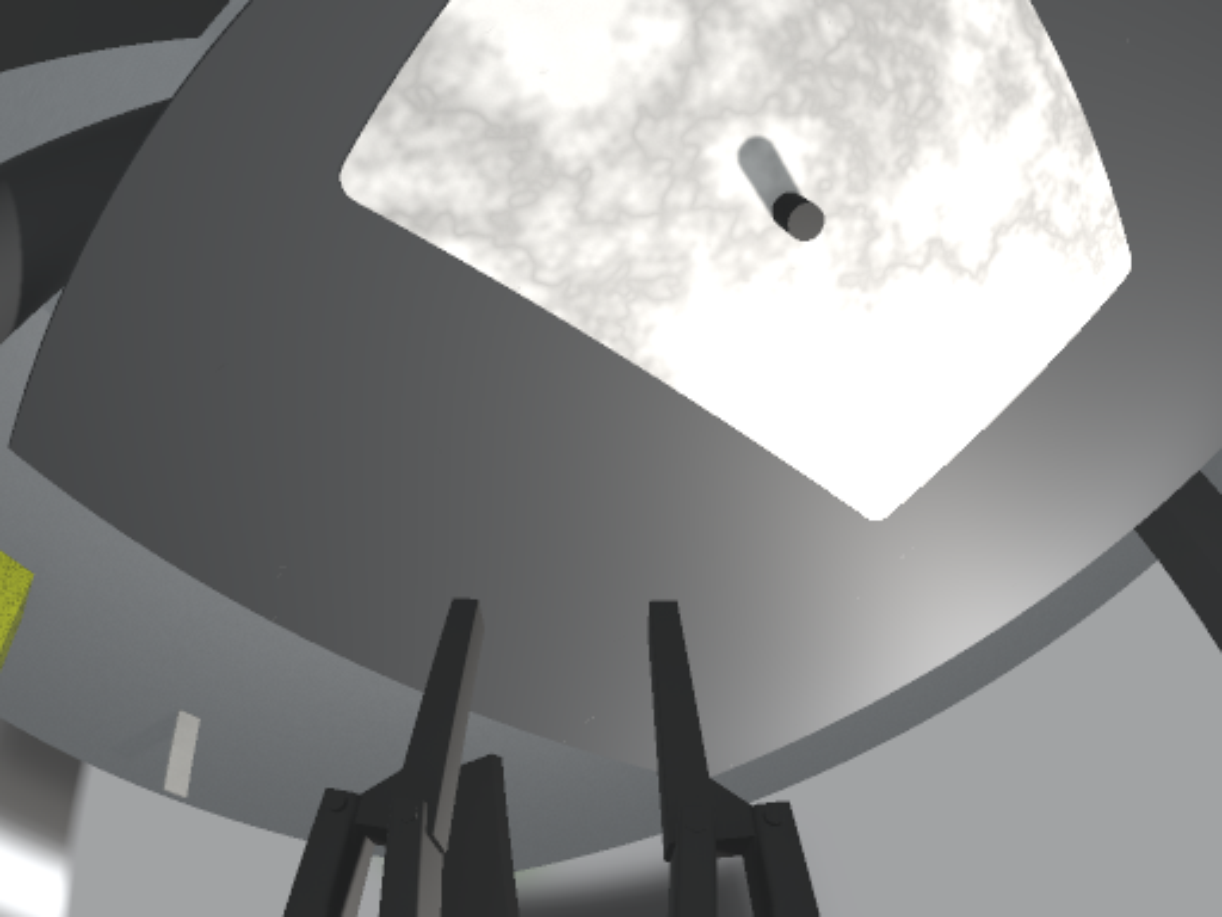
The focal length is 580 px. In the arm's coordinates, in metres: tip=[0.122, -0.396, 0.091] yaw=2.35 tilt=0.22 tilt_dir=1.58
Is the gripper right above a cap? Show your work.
Cap: pixel (798, 216)
Where the gripper would land: (531, 363)
Gap right in the picture ~ 0.101 m
Gap up in the picture ~ 0.069 m
Picture right, in the arm's axes = (cos(yaw), sin(yaw)) = (cos(2.35), sin(2.35)) = (-0.703, 0.711)
Picture up, in the arm's axes = (-sin(yaw), cos(yaw)) = (-0.711, -0.703)
Move = gap right * picture right + gap up * picture up = 0.101 * (-0.703, 0.711) + 0.069 * (-0.711, -0.703) = (-0.120, 0.023) m
Target = tip + move = (0.122, -0.396) + (-0.120, 0.023) = (0.002, -0.373) m
Length of the move = sqrt((-0.120)**2 + 0.023**2) = 0.122 m
Lined up (within 0.02 m)? 0.122 >= 0.02, so no
